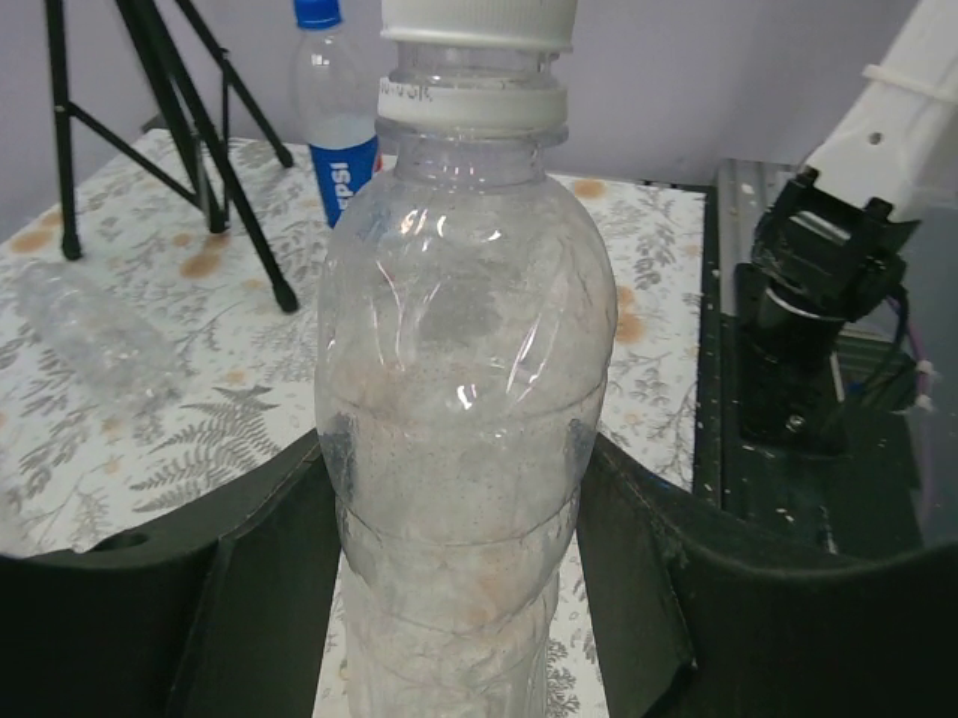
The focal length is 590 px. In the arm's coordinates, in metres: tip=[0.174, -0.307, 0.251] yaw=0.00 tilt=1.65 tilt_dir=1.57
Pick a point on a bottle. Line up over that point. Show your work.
Bottle: pixel (464, 374)
Where the gripper would land: (461, 435)
Offset right in the image: about 0.003 m
Offset up in the image: about -0.026 m (as if seen from straight overhead; perspective puts the point's pixel above the landing spot)
Image right, in the arm's axes = (cos(yaw), sin(yaw)) = (cos(0.00), sin(0.00)) = (1.000, 0.000)
Image up, in the arm's axes = (-sin(yaw), cos(yaw)) = (0.000, 1.000)
Move = offset right * image right + offset up * image up = 0.003 * (1.000, 0.000) + (-0.026) * (0.000, 1.000) = (0.003, -0.026) m
Goal = tip + move = (0.174, -0.307) + (0.003, -0.026) = (0.177, -0.333) m
Distance to move = sqrt(0.003^2 + (-0.026)^2) = 0.026 m
Lined up to begin with (within 0.02 m)? 0.026 >= 0.02, so no
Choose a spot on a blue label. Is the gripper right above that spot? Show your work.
Blue label: pixel (345, 171)
Where the gripper would land: (461, 435)
Offset right in the image: about -0.098 m
Offset up in the image: about 0.327 m
Image right, in the arm's axes = (cos(yaw), sin(yaw)) = (cos(0.00), sin(0.00)) = (1.000, 0.000)
Image up, in the arm's axes = (-sin(yaw), cos(yaw)) = (0.000, 1.000)
Move = offset right * image right + offset up * image up = -0.098 * (1.000, 0.000) + 0.327 * (0.000, 1.000) = (-0.098, 0.327) m
Goal = tip + move = (0.174, -0.307) + (-0.098, 0.327) = (0.076, 0.020) m
Distance to move = sqrt((-0.098)^2 + 0.327^2) = 0.341 m
Lined up (within 0.02 m)? 0.341 >= 0.02, so no
